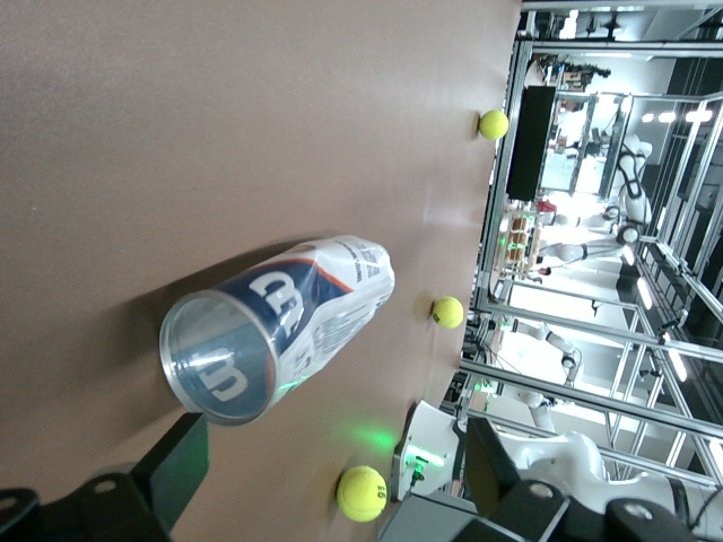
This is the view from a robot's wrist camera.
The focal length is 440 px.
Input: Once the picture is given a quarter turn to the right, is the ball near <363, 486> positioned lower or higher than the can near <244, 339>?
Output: lower
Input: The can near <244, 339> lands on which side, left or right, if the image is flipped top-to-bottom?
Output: left
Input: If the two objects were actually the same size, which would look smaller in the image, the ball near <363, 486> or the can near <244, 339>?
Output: the ball
